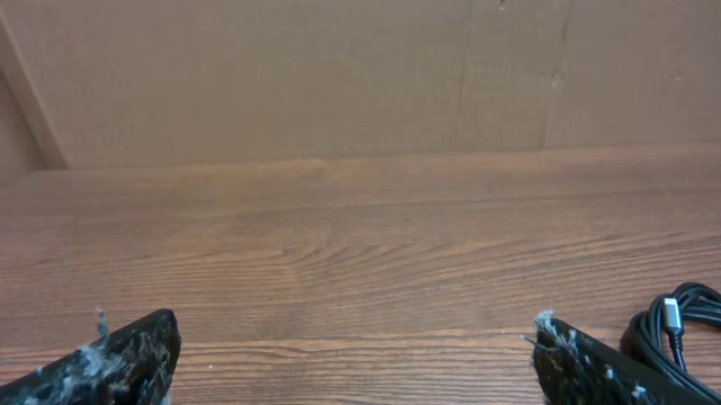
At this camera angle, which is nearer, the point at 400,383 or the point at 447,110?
the point at 400,383

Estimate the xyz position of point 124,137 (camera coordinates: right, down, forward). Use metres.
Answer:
(-0.398, -0.110, 0.610)

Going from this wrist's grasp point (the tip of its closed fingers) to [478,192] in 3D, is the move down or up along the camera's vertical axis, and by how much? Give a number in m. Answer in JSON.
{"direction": "up", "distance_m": 0.048}

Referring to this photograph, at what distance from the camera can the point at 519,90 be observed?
57.9 cm

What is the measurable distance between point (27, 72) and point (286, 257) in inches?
20.80

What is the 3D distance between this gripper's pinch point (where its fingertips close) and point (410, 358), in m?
0.21

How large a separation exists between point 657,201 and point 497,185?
0.19 meters

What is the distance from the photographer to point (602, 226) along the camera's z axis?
1.367ft

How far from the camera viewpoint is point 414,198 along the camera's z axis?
49.2 centimetres

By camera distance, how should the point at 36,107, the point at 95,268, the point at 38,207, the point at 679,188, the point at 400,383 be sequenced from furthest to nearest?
the point at 36,107 > the point at 38,207 > the point at 679,188 > the point at 95,268 > the point at 400,383

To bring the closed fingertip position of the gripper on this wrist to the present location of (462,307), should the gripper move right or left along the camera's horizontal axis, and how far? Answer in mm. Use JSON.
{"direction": "right", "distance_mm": 90}

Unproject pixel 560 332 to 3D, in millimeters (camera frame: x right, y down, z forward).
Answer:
(46, 30, 85)

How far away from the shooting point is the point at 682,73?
0.57 meters

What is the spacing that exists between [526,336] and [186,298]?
1.002 feet

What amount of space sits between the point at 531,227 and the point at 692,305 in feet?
0.52

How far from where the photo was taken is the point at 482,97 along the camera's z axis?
58.3 centimetres

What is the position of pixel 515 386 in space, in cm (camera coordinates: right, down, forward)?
(10.9, 13.0, 25.7)

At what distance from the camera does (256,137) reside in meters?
0.61

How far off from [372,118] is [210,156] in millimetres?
285

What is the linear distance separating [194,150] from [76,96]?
192mm

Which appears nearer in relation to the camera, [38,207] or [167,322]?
[167,322]

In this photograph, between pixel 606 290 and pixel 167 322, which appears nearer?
pixel 167 322

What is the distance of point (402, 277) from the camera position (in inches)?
14.20

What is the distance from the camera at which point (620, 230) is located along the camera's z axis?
0.41 m

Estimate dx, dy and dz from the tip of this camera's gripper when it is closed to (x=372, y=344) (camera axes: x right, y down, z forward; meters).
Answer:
(0.010, 0.080, 0.198)

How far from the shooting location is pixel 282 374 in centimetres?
27.4

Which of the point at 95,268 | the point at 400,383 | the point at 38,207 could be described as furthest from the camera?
the point at 38,207
